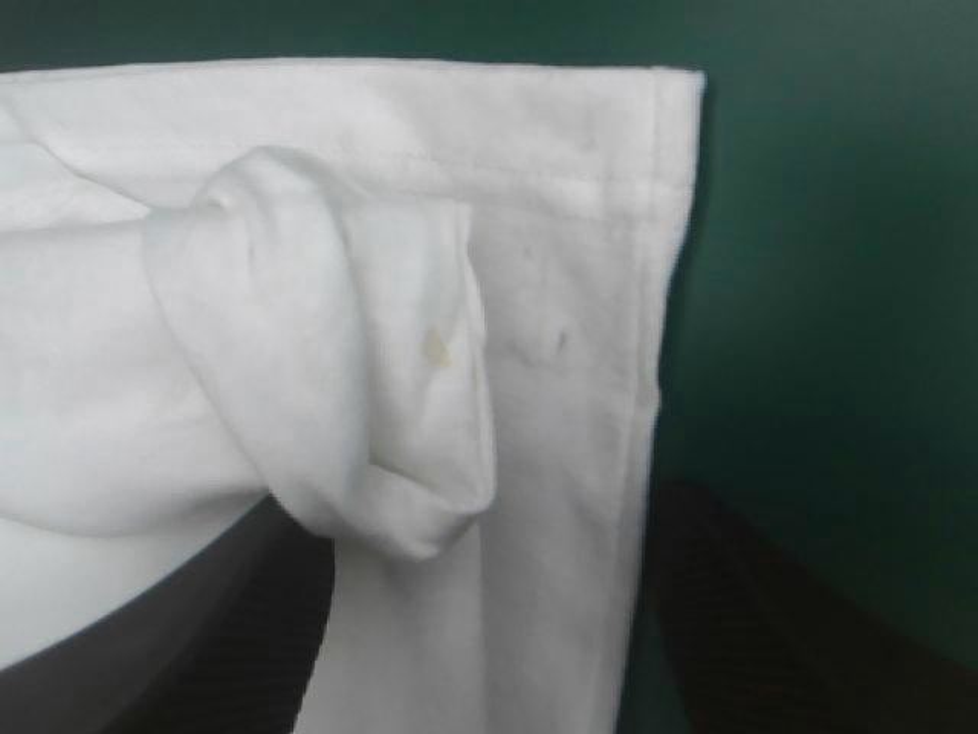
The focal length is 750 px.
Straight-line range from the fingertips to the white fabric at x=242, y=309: 5 cm.
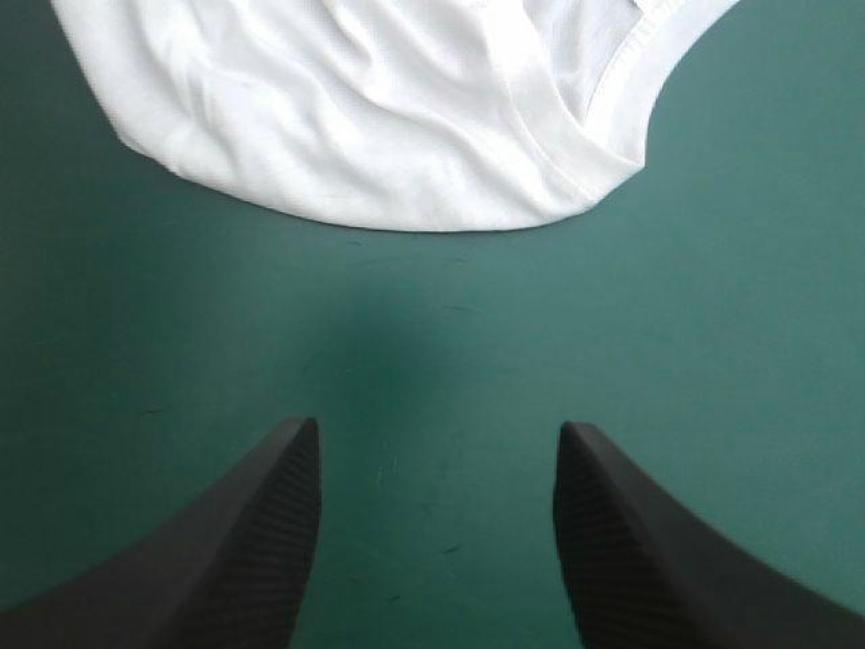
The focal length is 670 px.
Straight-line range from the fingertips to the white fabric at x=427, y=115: 19 cm.
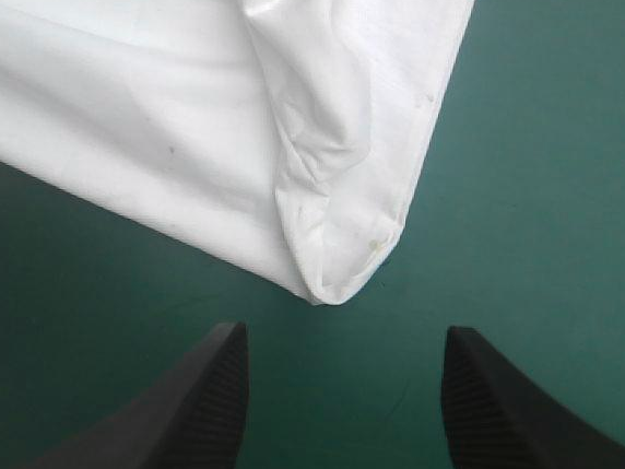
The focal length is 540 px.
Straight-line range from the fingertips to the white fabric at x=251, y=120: 16 cm.
